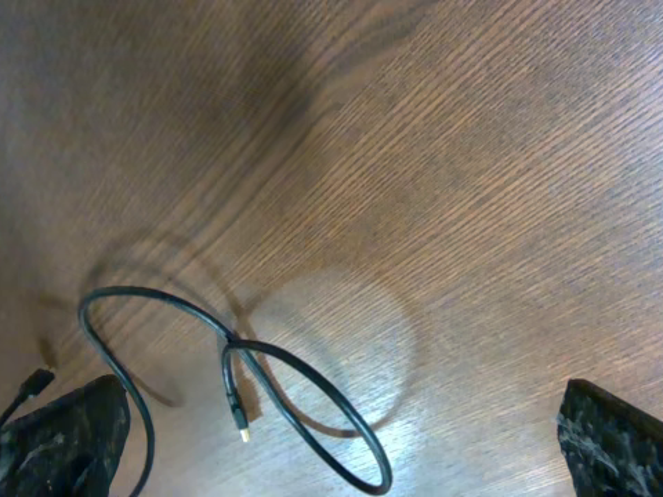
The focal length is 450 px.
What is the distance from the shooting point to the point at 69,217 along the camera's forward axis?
0.936ft

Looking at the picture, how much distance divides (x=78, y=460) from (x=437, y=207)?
0.540 ft

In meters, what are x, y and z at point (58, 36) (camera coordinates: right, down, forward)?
(-0.136, -0.106, 0.226)

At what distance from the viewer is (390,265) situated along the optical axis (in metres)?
0.227

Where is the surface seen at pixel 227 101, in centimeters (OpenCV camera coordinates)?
(-4.9, -7.0, 21.3)

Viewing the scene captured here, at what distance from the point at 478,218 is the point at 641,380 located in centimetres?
11.6

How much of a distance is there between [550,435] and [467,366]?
0.064 m

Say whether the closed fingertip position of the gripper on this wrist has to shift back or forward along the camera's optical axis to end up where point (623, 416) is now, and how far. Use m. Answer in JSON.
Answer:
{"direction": "back", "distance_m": 0.021}

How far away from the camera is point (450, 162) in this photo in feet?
0.632

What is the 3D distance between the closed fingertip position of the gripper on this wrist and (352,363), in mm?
175

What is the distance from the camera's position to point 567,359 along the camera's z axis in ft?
0.721

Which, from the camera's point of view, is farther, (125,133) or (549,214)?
(125,133)

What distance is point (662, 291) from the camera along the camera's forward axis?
189 mm

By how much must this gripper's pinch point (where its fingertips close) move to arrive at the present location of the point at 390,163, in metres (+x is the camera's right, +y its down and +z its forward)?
(0.024, -0.073, 0.107)

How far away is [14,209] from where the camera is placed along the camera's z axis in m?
0.299

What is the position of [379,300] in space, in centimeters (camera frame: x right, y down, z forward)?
(2.6, 2.8, 23.9)

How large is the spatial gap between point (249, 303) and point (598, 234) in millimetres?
187

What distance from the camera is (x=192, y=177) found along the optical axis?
9.44 inches

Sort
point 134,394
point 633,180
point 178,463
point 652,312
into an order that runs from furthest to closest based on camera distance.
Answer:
1. point 178,463
2. point 134,394
3. point 652,312
4. point 633,180

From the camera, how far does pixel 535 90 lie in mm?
169

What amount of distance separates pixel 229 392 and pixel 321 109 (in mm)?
205

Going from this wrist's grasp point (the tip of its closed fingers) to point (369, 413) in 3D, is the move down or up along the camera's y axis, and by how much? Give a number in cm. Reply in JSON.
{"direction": "down", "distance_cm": 7.0}

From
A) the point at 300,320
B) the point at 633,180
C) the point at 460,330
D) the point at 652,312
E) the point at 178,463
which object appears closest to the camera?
the point at 633,180

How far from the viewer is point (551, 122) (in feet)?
0.565

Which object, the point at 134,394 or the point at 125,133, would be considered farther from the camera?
the point at 134,394

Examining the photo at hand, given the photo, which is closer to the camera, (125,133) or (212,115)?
(212,115)

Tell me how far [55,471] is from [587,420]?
96mm
